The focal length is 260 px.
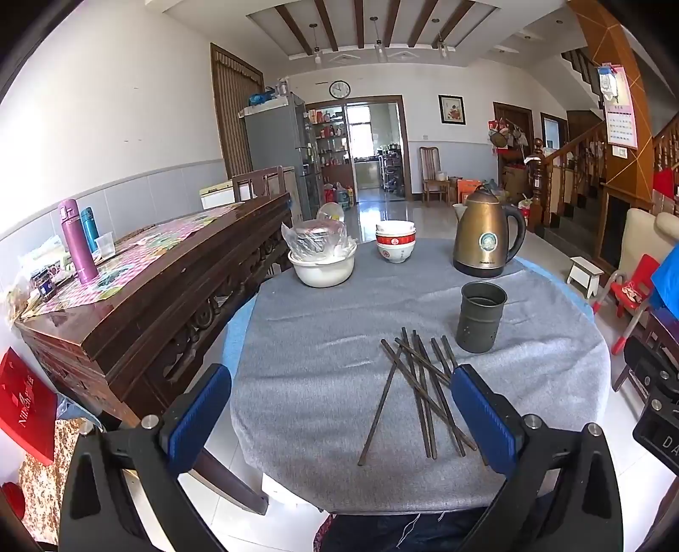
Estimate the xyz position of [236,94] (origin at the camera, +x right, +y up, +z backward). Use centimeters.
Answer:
(-117.4, 227.2, -218.9)

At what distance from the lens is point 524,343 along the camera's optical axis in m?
0.38

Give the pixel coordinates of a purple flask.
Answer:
(77, 242)

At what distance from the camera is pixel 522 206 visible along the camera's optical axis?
2560 mm

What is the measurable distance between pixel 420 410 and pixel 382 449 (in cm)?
7.8

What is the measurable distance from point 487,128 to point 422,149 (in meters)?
1.39

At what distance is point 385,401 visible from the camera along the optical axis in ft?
1.12

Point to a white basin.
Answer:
(323, 266)

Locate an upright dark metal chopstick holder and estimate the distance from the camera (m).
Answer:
(482,316), 0.354 m

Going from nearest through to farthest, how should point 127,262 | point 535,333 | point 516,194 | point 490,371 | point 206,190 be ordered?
point 490,371, point 535,333, point 127,262, point 206,190, point 516,194

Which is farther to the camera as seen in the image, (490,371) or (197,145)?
(197,145)

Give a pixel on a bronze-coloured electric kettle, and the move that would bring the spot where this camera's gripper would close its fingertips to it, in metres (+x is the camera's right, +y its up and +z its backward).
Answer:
[486, 238], offset (0.367, 0.167, -0.430)

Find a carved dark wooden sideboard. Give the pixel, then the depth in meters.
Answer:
(170, 297), 0.394 meters

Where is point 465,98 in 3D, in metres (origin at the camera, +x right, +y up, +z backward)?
(2.216, 3.362, -3.197)

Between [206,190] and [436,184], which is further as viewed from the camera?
[436,184]

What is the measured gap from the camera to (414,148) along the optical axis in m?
3.85

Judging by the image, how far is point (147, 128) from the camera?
1.11 metres

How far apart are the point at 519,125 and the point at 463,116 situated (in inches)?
46.95

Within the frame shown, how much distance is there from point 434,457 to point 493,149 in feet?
16.72

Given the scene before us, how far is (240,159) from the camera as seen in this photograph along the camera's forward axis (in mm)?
2454

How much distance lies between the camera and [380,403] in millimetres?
338

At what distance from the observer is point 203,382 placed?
8.9 centimetres

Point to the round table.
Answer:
(297, 340)
